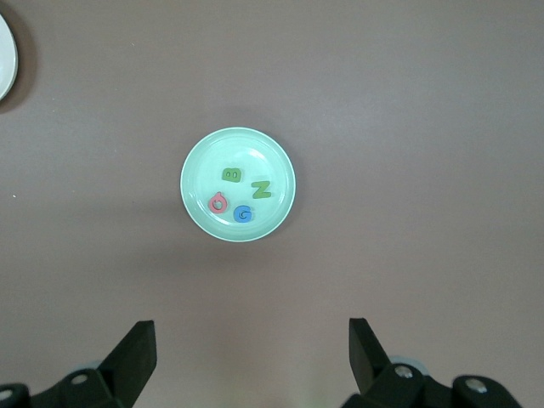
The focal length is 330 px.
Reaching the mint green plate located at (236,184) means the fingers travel 2.0 inches left, 1.8 inches up and 17.1 inches forward.
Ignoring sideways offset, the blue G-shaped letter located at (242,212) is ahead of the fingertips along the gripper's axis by 17.0 inches.
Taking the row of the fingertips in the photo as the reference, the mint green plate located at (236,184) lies above it.
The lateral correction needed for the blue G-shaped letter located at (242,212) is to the left.
